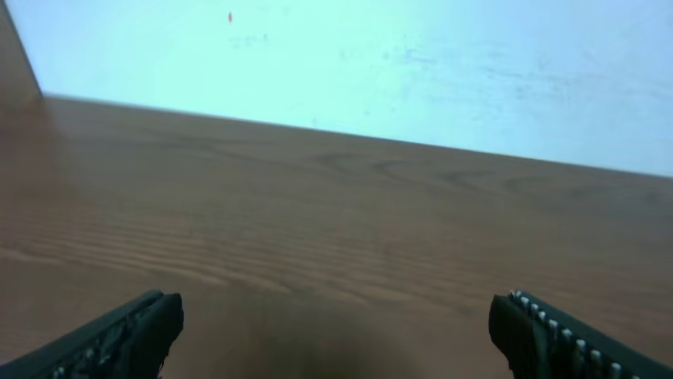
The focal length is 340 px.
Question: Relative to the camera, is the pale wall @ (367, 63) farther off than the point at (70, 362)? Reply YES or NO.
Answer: YES

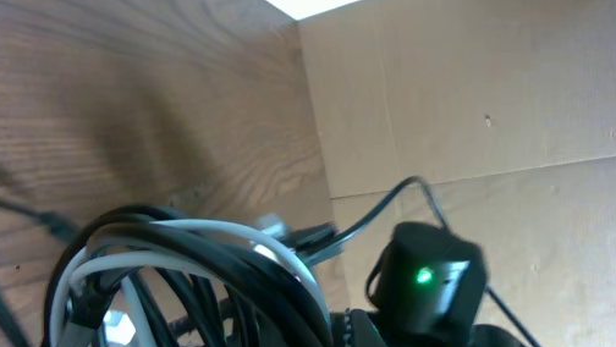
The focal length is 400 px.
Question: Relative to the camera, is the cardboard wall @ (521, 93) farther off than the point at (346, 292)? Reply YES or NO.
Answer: NO

